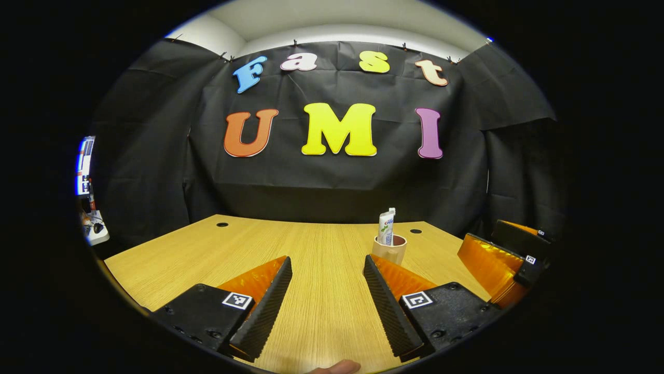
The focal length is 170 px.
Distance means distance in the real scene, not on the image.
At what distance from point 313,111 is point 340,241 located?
1.909 ft

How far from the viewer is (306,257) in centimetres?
38.4

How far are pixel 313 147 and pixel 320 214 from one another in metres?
0.30

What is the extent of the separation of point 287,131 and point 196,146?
460 mm

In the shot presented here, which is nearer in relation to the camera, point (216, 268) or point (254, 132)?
point (216, 268)

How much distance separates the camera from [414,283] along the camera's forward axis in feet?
0.28

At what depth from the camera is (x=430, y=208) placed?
666 mm

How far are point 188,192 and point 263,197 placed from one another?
424 millimetres

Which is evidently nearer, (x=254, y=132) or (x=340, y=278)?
(x=340, y=278)

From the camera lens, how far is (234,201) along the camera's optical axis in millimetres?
625

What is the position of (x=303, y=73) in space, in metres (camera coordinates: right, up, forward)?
(-0.136, 0.660, 0.612)

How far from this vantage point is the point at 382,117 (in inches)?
25.03

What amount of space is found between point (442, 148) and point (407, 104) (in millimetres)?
296

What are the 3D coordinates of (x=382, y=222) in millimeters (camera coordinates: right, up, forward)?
(94, -63, 288)

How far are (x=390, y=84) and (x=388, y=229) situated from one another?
78.0cm

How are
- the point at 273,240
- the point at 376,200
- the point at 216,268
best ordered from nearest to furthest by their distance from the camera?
the point at 216,268, the point at 273,240, the point at 376,200

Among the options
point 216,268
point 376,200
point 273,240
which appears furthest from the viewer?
point 376,200

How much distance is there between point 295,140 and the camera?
0.63 meters

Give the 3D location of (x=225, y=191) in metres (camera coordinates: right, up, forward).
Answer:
(-0.455, 0.001, 0.617)

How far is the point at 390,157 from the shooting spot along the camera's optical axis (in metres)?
0.64

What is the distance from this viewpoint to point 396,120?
25.05 inches

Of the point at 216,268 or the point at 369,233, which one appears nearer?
the point at 216,268

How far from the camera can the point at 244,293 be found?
0.246 feet
